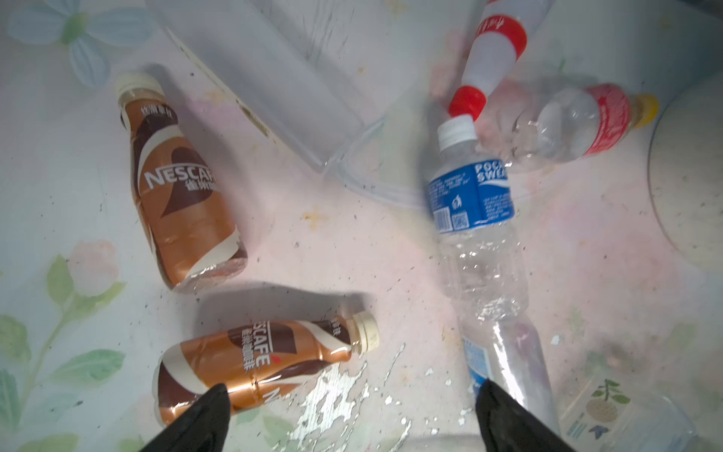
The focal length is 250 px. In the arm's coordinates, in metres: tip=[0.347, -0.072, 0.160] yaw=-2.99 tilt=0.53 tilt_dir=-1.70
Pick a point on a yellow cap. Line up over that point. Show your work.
Yellow cap: pixel (649, 101)
Going straight down, the gripper lands at: (328, 304)
Error right in the image: about 0.304 m
Error up in the image: about 0.183 m
Image right, in the arm's axes = (cos(yaw), sin(yaw)) = (cos(-2.99), sin(-2.99)) = (-0.989, -0.151)
Image up, in the arm's axes = (-sin(yaw), cos(yaw)) = (0.151, -0.989)
Move = error right * image right + error up * image up = 0.304 * (-0.989, -0.151) + 0.183 * (0.151, -0.989) = (-0.273, -0.227) m
Target = tip + move = (0.347, -0.072) + (-0.273, -0.227) = (0.074, -0.299) m
Length of the move = sqrt((-0.273)^2 + (-0.227)^2) = 0.355 m
Lined up to begin with (within 0.02 m)? 0.355 >= 0.02, so no
